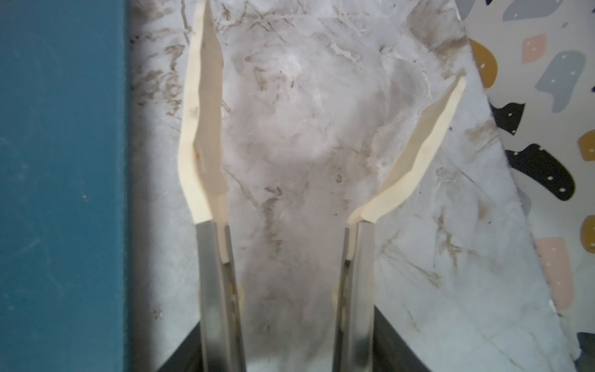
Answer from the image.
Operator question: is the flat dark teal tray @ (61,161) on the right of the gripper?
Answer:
Nope
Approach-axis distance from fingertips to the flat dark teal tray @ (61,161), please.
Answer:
3.5 cm
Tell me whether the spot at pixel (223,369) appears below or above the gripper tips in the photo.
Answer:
Below
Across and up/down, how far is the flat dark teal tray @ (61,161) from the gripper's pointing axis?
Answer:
11.2 cm to the left, 5.1 cm up
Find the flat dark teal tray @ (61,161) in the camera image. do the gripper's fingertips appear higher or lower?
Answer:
Lower
